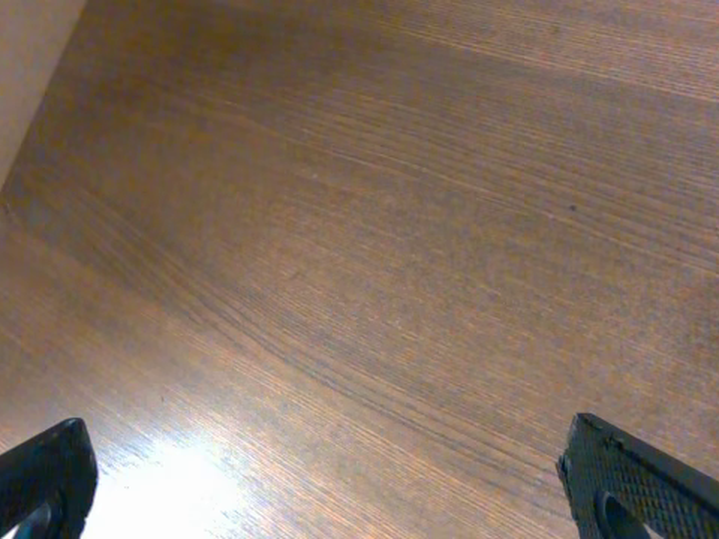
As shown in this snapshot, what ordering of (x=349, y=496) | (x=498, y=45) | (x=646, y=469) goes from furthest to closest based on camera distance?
1. (x=498, y=45)
2. (x=349, y=496)
3. (x=646, y=469)

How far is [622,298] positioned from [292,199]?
24.5 centimetres

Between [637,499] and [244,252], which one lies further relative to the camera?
[244,252]

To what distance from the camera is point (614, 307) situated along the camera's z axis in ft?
1.016

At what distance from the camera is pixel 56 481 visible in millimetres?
80

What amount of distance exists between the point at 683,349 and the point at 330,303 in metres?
0.226

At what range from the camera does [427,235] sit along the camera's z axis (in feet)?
1.163

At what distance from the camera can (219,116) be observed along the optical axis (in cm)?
43.4

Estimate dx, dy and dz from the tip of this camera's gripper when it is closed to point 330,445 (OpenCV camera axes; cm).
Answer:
(-1.5, 9.2, 25.1)

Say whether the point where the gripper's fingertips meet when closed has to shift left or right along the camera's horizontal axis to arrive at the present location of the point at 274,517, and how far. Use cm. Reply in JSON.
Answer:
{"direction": "left", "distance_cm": 5.6}

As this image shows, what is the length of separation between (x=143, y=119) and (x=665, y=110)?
17.08 inches

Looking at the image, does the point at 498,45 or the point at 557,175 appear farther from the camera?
the point at 498,45

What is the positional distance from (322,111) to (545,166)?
0.180 meters

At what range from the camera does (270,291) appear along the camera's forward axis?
38.3 cm

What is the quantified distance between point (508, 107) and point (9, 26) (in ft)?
1.602

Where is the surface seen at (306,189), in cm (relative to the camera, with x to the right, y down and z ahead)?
(-4.4, -6.5, 39.2)

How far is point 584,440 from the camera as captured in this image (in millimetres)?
90

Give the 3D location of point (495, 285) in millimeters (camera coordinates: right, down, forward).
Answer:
(91, 11, 334)

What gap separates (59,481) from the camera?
81 millimetres

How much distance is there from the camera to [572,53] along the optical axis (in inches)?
13.72

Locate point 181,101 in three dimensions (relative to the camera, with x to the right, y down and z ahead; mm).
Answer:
(-168, -160, 451)

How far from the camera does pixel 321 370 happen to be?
358mm

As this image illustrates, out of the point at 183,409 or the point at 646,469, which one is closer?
the point at 646,469

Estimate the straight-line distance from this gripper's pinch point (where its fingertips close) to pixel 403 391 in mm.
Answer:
251

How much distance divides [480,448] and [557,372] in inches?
2.73

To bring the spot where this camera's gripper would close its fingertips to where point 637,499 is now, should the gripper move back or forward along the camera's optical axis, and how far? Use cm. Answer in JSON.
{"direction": "back", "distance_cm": 1.9}

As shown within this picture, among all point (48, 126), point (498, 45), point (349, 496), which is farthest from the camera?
point (48, 126)
